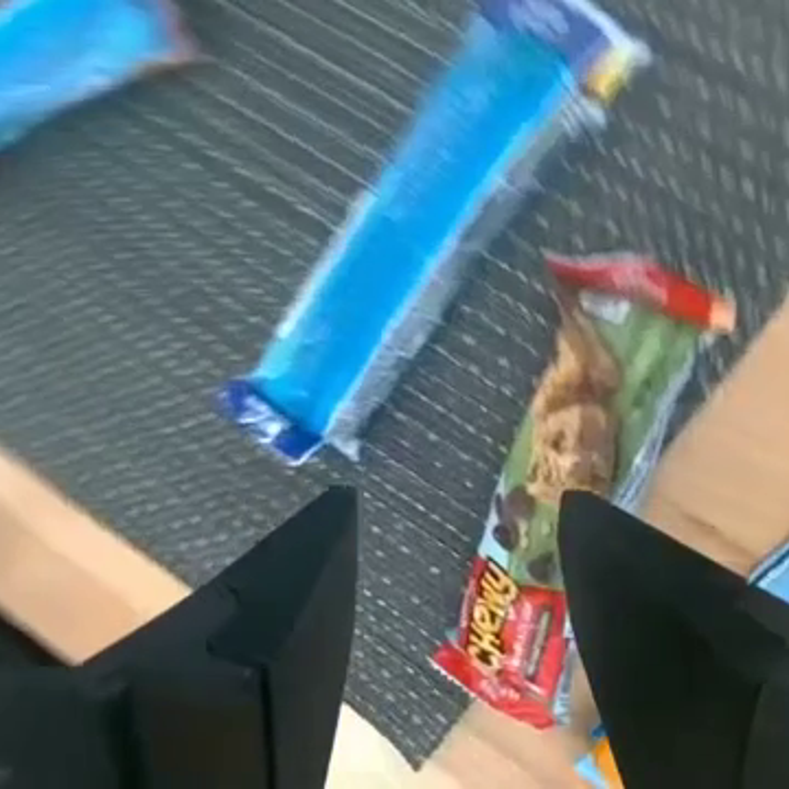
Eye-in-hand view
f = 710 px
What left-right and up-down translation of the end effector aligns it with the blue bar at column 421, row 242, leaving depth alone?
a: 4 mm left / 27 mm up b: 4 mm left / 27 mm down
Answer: a: 4 mm left / 27 mm up
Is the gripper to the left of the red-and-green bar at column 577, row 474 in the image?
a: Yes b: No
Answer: a: Yes
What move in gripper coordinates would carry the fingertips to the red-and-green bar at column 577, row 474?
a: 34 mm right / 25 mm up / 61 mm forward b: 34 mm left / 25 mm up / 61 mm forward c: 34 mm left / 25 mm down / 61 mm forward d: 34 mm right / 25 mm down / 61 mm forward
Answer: d: 34 mm right / 25 mm down / 61 mm forward
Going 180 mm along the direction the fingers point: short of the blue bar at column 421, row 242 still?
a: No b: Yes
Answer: a: No
